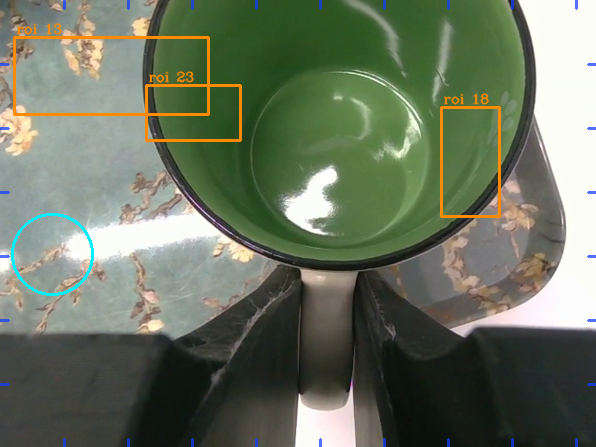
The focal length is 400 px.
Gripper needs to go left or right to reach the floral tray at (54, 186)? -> Measured against the claw, the floral tray at (54, 186) lies left.
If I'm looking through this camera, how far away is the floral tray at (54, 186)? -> The distance between the lens and the floral tray at (54, 186) is 20.5 centimeters.
